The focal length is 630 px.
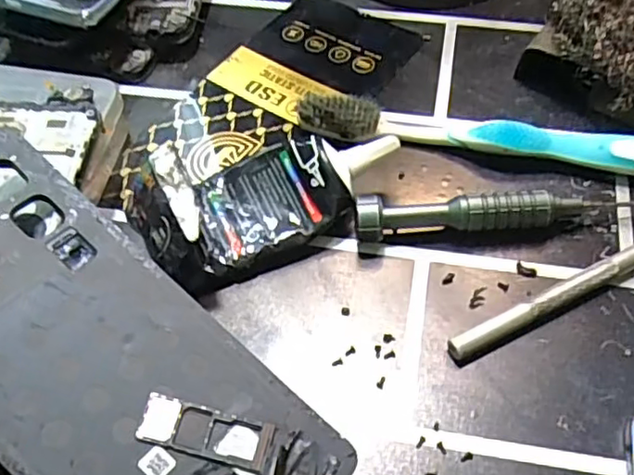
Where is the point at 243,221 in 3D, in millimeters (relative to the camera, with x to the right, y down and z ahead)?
(-28, -6, 242)

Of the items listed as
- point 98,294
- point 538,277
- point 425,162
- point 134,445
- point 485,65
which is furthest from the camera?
point 485,65

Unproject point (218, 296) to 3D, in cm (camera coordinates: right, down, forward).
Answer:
(-3.6, 2.2, 23.5)

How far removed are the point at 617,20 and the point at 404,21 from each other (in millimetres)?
100

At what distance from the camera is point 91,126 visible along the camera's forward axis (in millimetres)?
243

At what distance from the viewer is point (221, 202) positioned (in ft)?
0.80

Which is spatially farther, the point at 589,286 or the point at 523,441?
the point at 589,286

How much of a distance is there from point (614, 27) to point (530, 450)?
0.564 feet

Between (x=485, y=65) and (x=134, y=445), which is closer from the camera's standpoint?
(x=134, y=445)

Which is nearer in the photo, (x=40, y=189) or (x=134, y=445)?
(x=134, y=445)

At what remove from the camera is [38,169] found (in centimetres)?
21.9

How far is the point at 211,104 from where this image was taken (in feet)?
0.96

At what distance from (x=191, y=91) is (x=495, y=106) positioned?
0.14 m

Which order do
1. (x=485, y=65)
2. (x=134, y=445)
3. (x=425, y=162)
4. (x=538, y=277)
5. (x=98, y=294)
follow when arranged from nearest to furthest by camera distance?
(x=134, y=445), (x=98, y=294), (x=538, y=277), (x=425, y=162), (x=485, y=65)

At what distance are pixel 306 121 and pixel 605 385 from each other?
0.15 metres

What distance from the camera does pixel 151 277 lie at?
21.3 centimetres

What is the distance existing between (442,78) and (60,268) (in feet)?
0.61

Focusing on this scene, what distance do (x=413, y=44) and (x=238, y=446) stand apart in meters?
0.21

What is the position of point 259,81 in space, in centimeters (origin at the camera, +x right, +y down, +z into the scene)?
(-2.6, -7.1, 29.8)

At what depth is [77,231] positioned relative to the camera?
0.21m

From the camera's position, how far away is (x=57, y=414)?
0.604 ft

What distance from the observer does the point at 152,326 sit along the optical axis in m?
0.21

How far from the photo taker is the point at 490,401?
206 mm
